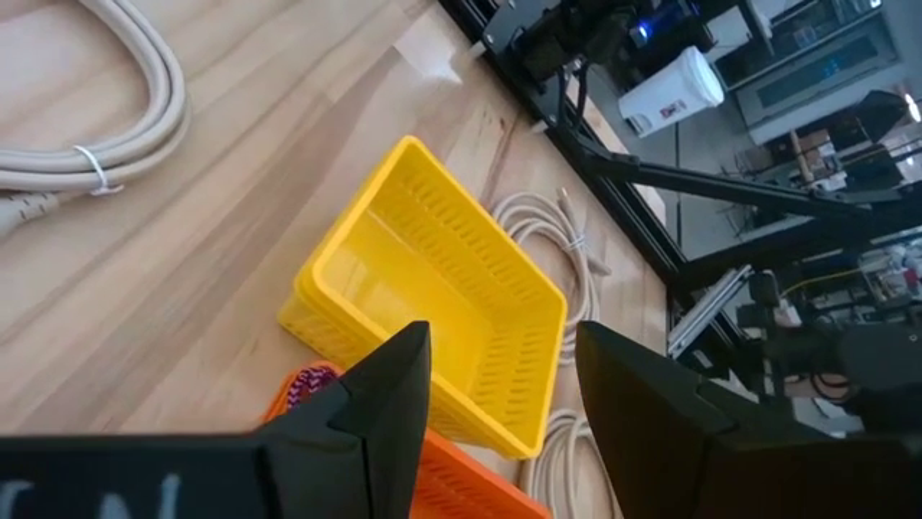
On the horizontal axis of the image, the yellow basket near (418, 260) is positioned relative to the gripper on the left.
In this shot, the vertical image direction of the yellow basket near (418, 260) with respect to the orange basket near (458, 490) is up.
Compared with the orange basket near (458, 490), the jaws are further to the right in the image.
